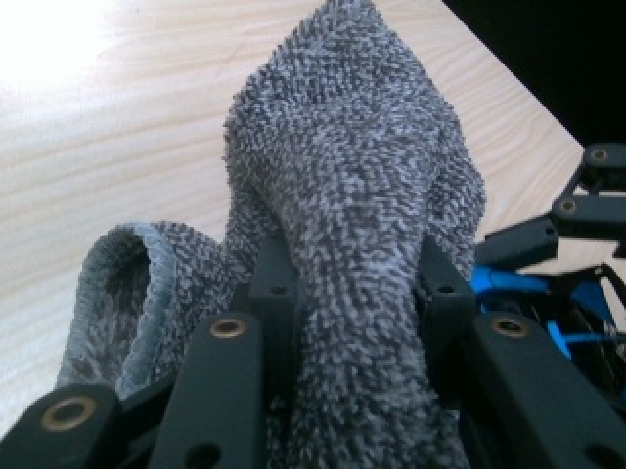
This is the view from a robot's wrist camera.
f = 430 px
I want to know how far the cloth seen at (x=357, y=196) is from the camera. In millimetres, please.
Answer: 80 mm
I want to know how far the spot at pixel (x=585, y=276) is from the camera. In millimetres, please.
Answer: 173 mm
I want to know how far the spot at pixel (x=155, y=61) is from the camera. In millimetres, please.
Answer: 229 mm
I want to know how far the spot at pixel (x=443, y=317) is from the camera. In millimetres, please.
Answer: 73 mm
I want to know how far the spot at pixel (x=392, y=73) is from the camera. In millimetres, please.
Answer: 101 mm
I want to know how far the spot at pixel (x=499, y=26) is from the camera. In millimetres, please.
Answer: 496 mm
